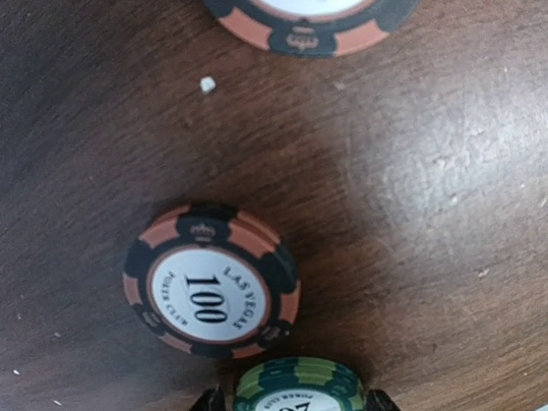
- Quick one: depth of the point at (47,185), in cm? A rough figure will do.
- 7 centimetres
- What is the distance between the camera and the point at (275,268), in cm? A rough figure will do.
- 7 centimetres
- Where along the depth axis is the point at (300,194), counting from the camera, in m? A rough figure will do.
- 0.07 metres
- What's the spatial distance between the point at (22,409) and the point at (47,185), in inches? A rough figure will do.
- 6 inches
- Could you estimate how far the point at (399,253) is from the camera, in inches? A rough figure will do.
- 3 inches
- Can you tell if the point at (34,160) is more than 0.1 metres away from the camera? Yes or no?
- no
